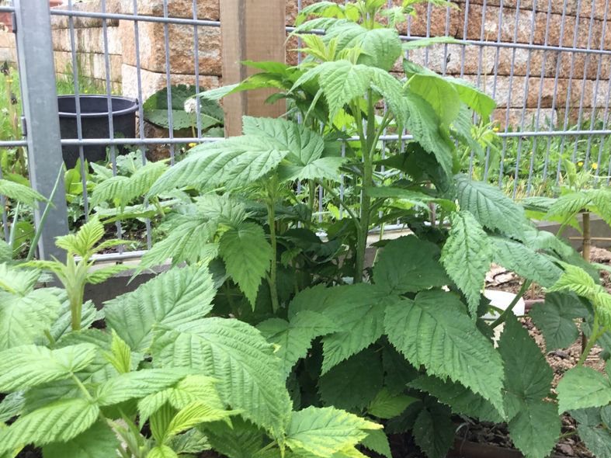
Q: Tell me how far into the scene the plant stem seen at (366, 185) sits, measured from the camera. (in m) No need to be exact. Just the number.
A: 1.9
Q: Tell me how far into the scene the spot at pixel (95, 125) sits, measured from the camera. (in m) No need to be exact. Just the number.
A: 3.2
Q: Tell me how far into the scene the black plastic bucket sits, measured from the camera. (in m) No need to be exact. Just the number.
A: 3.2
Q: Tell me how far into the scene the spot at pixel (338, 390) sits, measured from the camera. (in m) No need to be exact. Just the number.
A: 1.9
